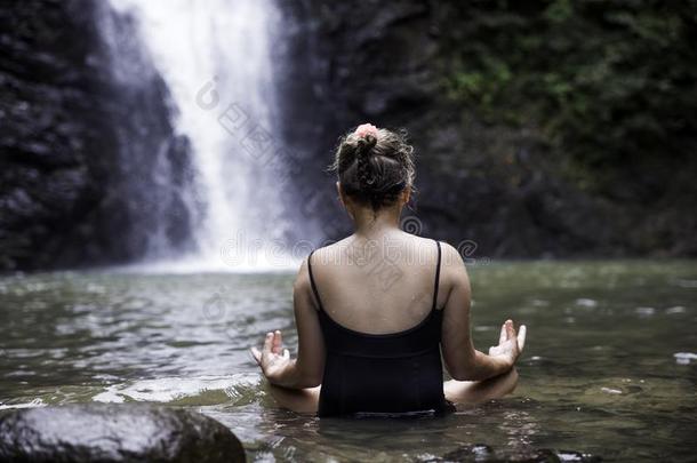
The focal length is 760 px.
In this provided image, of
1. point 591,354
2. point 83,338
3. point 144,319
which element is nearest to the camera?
point 591,354

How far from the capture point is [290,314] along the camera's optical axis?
7.08 m

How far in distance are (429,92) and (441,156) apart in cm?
163

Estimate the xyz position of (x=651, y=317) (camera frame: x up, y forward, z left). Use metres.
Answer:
(-0.72, 6.39, -2.54)

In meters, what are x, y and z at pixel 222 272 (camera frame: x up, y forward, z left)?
(-0.73, 13.47, 2.23)

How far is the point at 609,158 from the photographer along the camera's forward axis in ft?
59.0

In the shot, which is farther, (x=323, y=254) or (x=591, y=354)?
(x=591, y=354)

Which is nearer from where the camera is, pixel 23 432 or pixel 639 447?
pixel 23 432

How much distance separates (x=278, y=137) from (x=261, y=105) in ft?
3.11

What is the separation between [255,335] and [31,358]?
1.63m

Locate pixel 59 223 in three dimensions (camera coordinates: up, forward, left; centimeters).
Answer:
(17, 1644, 621)

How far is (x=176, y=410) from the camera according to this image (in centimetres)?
239

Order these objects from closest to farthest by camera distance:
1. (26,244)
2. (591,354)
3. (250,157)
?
(591,354)
(26,244)
(250,157)

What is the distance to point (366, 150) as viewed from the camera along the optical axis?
2.87 m

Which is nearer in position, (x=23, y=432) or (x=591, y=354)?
(x=23, y=432)

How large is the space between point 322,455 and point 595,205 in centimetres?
1614

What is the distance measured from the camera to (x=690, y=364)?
430 cm

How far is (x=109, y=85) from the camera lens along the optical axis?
58.4 ft

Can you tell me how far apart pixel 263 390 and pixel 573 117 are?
622 inches

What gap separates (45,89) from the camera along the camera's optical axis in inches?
656

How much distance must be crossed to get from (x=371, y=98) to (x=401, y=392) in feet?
52.0

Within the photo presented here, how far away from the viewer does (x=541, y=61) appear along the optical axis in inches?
740

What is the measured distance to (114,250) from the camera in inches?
685
